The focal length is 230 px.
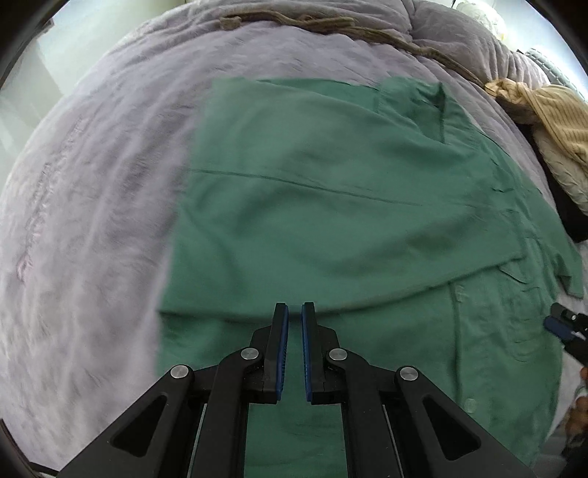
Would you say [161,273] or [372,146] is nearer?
[161,273]

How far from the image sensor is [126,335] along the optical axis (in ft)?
0.434

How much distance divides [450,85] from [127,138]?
1.949ft

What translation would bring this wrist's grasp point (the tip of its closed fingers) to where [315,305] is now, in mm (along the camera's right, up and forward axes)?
(15, -2, 16)

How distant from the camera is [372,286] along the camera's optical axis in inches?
6.19

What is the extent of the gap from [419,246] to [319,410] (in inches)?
5.96

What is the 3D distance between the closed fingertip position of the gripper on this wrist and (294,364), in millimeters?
41

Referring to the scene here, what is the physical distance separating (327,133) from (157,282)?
0.187 m

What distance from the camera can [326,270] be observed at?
0.156 metres

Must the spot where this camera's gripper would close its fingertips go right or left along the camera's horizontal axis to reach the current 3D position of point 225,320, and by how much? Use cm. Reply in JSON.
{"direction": "left", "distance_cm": 4.0}

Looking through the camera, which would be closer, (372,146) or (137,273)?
(137,273)

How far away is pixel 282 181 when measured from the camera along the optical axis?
16.8cm

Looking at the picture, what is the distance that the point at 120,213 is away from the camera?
156 millimetres

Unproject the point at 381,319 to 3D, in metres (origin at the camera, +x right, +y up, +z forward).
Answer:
(0.065, -0.052, 0.153)

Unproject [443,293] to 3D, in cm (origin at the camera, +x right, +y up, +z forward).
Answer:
(13.3, -3.9, 16.6)

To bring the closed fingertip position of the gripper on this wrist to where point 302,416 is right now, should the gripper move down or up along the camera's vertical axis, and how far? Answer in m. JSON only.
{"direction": "down", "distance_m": 0.077}

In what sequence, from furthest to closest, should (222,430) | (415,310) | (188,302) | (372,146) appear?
(372,146), (415,310), (188,302), (222,430)

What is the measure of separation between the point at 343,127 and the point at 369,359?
0.200 metres

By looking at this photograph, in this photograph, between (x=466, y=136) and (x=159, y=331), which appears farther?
(x=466, y=136)

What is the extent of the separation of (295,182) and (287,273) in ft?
0.228

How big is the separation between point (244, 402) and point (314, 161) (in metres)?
0.172

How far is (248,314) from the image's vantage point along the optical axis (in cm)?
12.7

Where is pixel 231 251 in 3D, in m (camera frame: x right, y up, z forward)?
(-0.039, -0.001, 0.138)

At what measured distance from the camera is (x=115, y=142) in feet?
0.585

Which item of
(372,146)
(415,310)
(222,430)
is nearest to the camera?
(222,430)

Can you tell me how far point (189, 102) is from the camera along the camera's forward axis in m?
0.199

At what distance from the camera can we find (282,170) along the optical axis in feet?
0.552
